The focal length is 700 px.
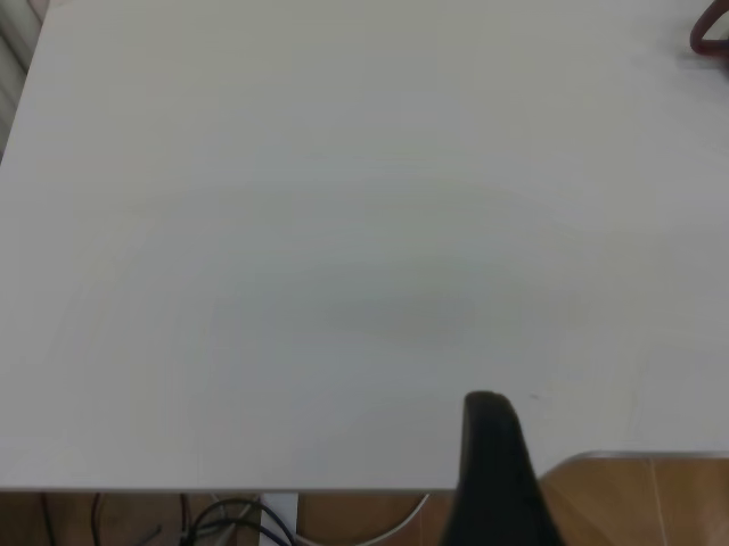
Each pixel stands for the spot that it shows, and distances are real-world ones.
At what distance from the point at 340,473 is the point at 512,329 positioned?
0.154 metres

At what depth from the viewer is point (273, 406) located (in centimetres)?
47.3

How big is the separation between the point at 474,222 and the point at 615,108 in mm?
158

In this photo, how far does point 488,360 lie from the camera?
1.573ft

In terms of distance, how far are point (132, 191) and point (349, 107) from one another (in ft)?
0.618

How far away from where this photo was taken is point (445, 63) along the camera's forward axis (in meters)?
0.600

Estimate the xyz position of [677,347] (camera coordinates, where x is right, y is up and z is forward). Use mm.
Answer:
(206, -45, 476)

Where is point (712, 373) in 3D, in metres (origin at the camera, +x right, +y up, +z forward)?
(0.225, -0.061, 0.466)

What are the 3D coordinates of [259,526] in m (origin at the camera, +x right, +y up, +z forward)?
(-0.215, -0.467, 1.335)

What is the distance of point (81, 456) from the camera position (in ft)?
1.526

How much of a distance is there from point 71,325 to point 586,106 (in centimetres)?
43.3

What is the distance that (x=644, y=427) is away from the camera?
0.453m

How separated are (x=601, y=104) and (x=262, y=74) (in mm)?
286

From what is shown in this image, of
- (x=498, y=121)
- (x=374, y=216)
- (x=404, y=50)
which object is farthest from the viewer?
(x=404, y=50)

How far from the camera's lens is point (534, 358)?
47.8 centimetres

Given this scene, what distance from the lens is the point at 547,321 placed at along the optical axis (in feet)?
1.608

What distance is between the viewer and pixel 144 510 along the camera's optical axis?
4.649 feet

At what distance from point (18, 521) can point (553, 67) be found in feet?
4.532

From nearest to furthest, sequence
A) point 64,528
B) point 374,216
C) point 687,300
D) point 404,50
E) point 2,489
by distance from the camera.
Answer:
point 2,489, point 687,300, point 374,216, point 404,50, point 64,528

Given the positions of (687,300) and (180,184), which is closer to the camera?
(687,300)

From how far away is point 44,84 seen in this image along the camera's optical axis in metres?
0.613

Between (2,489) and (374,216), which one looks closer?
(2,489)

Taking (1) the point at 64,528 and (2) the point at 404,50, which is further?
(1) the point at 64,528
